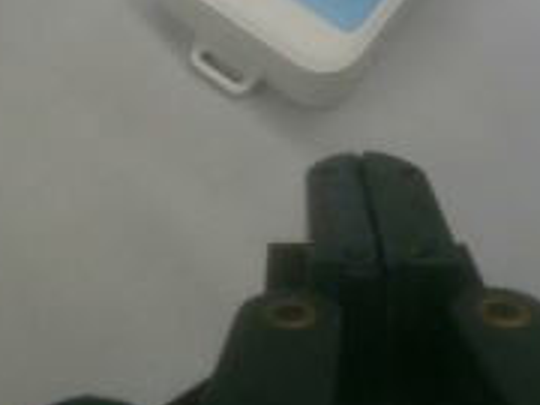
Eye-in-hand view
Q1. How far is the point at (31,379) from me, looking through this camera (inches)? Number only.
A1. 7.2

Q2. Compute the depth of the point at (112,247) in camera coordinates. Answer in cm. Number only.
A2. 19.0

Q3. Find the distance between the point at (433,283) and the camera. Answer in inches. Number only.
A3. 3.2

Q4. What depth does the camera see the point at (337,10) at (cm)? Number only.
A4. 17.6

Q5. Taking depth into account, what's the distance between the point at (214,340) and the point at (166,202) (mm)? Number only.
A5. 42

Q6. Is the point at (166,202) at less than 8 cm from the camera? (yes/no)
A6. no

